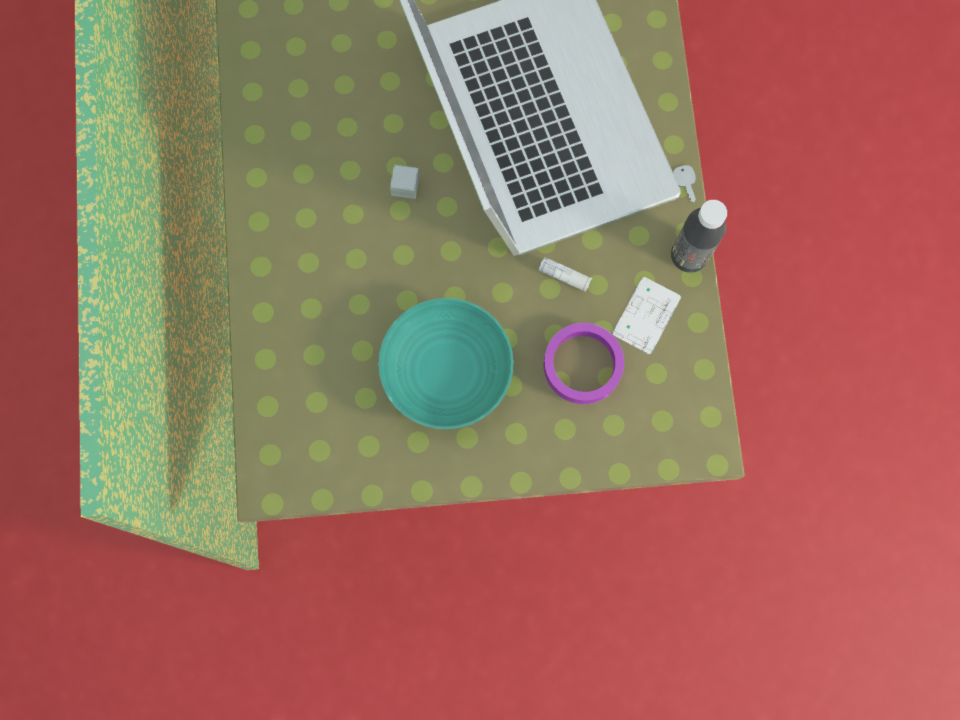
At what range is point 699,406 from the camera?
1.452 metres

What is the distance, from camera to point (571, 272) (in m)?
1.471

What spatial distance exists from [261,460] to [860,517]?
115.7cm

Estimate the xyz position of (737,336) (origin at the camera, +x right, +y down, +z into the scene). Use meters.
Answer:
(0.471, -0.043, 2.167)

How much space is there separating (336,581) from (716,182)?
3.336 feet

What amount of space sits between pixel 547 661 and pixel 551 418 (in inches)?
28.94

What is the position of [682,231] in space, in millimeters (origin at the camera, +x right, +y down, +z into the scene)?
(242, -153, 1415)

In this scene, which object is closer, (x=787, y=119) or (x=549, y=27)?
(x=549, y=27)

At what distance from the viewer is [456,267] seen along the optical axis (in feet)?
4.888

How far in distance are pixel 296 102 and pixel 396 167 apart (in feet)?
0.562

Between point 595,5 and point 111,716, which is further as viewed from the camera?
point 111,716

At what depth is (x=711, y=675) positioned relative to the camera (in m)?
2.028

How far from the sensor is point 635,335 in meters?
1.471

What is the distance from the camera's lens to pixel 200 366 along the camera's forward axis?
1716 mm

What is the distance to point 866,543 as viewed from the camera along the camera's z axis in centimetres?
208.2

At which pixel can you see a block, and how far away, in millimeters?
(404, 181), 1483 millimeters

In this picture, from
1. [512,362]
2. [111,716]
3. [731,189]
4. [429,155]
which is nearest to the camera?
[512,362]

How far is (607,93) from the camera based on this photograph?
1534 mm
